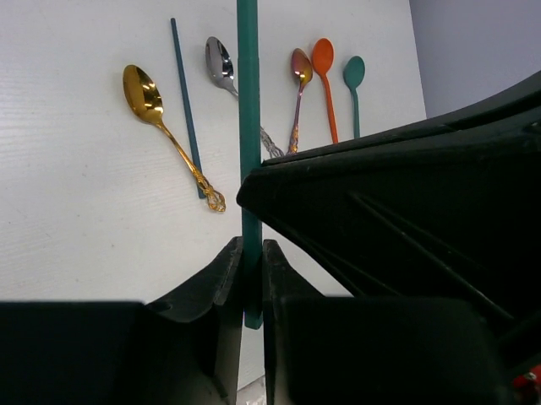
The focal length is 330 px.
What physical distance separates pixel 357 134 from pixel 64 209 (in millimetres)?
392

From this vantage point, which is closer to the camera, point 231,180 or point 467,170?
point 467,170

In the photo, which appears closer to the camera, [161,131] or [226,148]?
[161,131]

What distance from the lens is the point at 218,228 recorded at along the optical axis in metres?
0.357

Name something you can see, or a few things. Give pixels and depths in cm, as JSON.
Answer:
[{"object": "dark chopstick", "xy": [187, 110], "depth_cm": 33.9}, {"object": "teal chopstick", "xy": [247, 126], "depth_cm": 10.6}, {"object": "counter", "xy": [85, 229], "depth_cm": 28.3}, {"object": "gold spoon", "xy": [144, 92], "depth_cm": 29.8}]

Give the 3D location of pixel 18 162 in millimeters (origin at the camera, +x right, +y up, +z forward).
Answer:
(-196, 36, 257)

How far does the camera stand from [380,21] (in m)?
0.545

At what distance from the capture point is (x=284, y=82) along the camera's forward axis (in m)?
0.419

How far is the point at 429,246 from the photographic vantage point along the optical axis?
0.266 ft

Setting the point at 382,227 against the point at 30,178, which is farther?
the point at 30,178

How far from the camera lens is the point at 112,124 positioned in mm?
298

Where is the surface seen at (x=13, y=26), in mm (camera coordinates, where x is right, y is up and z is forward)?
(-200, 143, 259)

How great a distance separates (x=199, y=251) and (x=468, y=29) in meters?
0.613

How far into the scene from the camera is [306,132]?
438mm

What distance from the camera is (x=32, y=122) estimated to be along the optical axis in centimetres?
26.3

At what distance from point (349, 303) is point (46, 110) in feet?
1.036

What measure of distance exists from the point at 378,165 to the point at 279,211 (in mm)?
32

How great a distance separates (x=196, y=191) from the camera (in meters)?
0.344
